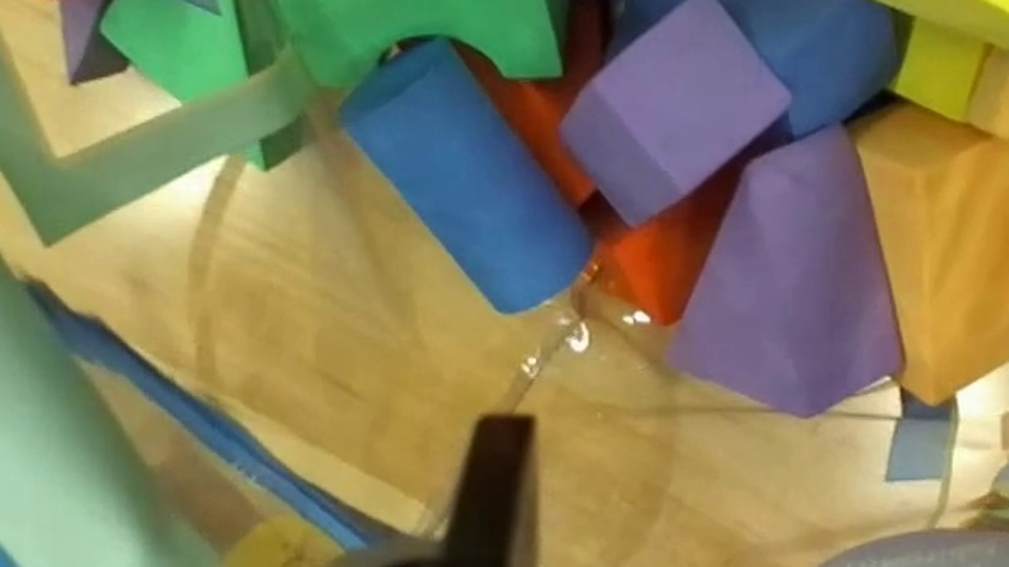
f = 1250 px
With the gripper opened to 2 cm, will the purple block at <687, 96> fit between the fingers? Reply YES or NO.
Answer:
NO.
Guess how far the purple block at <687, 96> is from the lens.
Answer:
31.0 cm.
